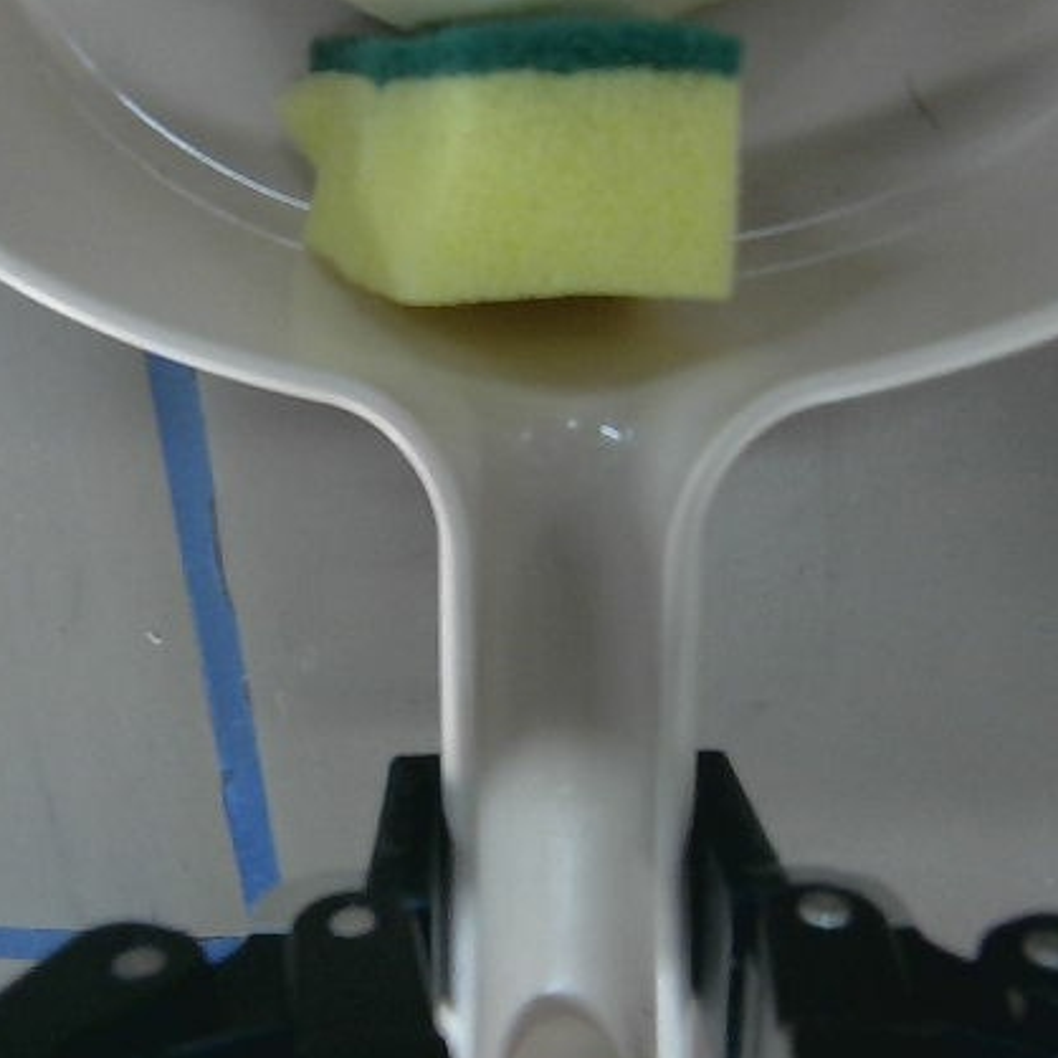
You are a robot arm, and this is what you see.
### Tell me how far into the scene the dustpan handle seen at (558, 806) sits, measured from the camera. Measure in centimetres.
The dustpan handle seen at (558, 806) sits about 15.1 centimetres away.

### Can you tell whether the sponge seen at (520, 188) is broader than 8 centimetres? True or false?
false

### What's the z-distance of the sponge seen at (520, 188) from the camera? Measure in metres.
It's 0.154 metres away.

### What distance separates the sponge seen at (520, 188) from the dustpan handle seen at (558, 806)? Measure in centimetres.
Just about 8.0 centimetres.

